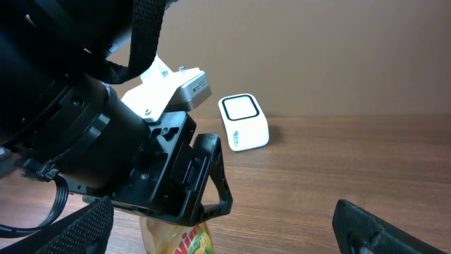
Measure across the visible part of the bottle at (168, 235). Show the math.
Actual size ≈ 6.2 cm
Opposite edges: (142, 235), (209, 235)
Size in the image = 209 − 142 = 67 px
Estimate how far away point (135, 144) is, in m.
0.149
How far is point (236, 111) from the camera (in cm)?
51.5
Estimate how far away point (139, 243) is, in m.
0.316
